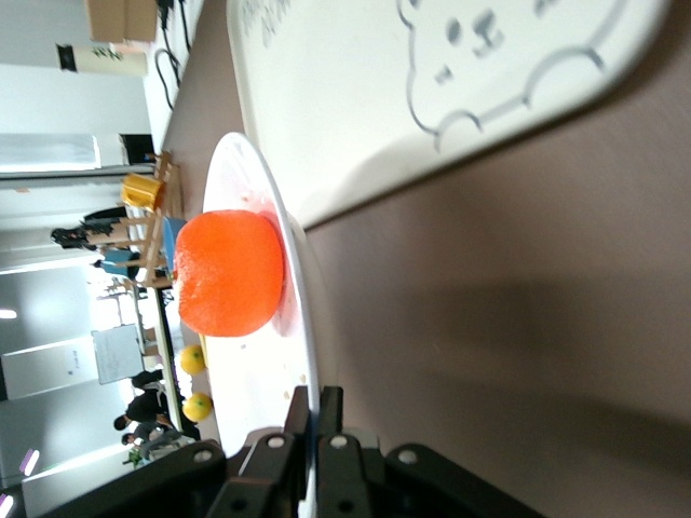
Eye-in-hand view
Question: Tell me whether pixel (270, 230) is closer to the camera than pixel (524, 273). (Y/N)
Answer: N

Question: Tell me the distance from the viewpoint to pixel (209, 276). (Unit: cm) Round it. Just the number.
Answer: 21

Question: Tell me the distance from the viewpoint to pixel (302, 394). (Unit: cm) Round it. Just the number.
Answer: 15

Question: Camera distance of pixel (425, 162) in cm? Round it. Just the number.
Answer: 23

